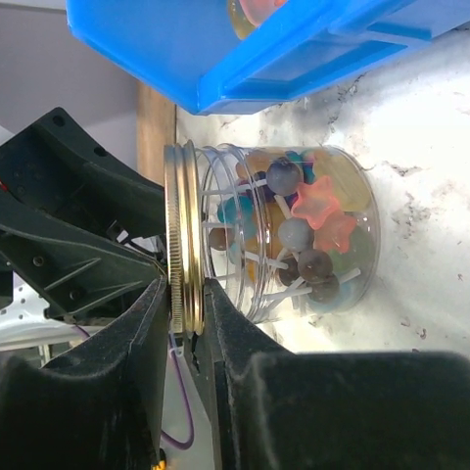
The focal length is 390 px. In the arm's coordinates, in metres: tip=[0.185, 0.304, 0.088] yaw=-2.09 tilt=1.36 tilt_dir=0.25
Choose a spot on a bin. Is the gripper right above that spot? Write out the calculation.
Bin: at (277, 49)
Going straight down, the gripper lands at: (186, 288)
Error right in the image ≈ 0.033 m
Error up in the image ≈ 0.079 m
Image right, in the arm's axes = (cos(yaw), sin(yaw)) = (cos(-2.09), sin(-2.09)) = (-0.496, -0.868)
Image up, in the arm's axes = (-sin(yaw), cos(yaw)) = (0.868, -0.496)
Move = error right · image right + error up · image up = 0.033 · (-0.496, -0.868) + 0.079 · (0.868, -0.496) = (0.052, -0.068) m
Goal = tip + move = (0.185, 0.304) + (0.052, -0.068) = (0.237, 0.236) m
Length of the move = √(0.052² + (-0.068)²) = 0.086 m
Lined up (within 0.02 m)? 0.086 ≥ 0.02, so no
